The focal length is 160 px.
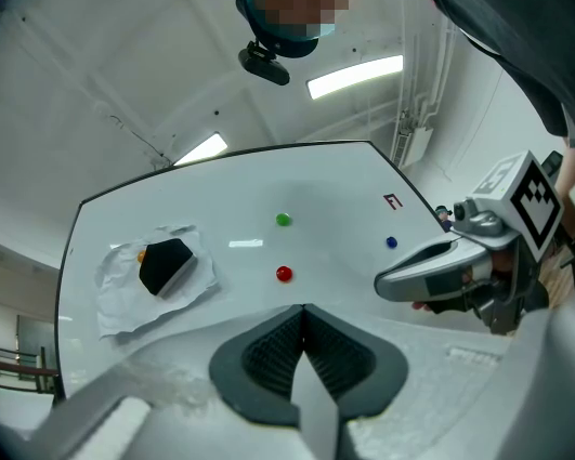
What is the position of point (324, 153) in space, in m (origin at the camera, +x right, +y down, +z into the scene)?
(0.129, -0.271, 0.529)

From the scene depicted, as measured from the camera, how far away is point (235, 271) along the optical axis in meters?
0.31

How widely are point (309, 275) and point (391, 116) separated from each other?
3.47 meters

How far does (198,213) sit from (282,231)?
0.21 metres

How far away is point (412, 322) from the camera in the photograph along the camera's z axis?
26.4 centimetres

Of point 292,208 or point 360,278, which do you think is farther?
point 292,208

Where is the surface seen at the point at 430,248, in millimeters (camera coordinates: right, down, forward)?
(157, 23, 144)

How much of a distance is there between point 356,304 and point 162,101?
276.2 centimetres

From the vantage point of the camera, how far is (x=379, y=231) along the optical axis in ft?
1.24

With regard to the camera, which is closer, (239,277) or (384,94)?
(239,277)

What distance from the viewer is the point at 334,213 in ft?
1.30

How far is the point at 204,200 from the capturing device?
394mm

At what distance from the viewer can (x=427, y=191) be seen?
3.10 meters

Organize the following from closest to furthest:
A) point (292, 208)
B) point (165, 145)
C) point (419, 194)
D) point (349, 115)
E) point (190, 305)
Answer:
1. point (190, 305)
2. point (292, 208)
3. point (419, 194)
4. point (165, 145)
5. point (349, 115)

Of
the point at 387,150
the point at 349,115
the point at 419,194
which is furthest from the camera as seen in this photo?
the point at 387,150

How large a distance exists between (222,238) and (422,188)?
4.66m

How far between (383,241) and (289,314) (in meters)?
0.35

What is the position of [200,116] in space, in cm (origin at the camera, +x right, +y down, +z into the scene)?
(-121.6, -154.6, 181.4)

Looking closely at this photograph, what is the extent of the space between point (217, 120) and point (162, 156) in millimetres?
1032

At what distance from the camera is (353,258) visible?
0.34 meters

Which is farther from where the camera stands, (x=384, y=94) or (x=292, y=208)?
(x=384, y=94)

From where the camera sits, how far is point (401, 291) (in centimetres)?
12.3

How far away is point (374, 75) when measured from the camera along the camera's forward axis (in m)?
1.16
